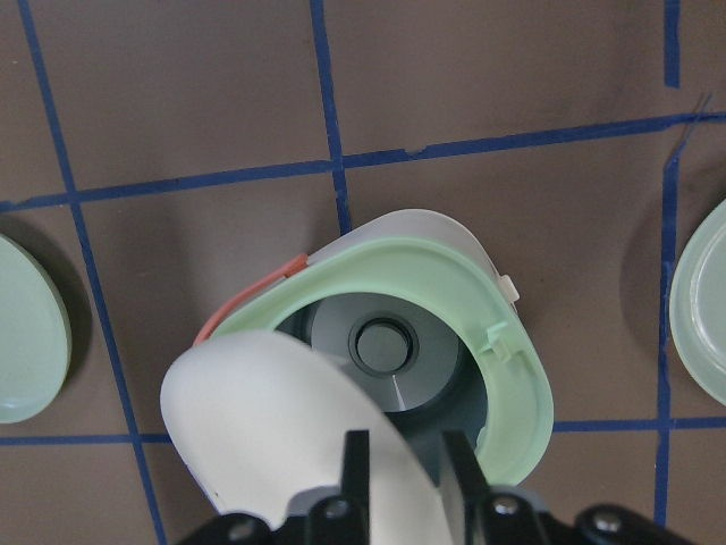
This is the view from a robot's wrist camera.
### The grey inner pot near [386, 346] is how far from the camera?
Around 38.2 cm.

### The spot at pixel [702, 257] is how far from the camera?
Around 38.3 cm.

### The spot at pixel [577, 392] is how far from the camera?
Around 44.2 cm.

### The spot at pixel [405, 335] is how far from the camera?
Around 37.9 cm.

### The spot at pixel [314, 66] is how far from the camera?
Around 40.4 cm.

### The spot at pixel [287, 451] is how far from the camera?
Around 20.0 cm.

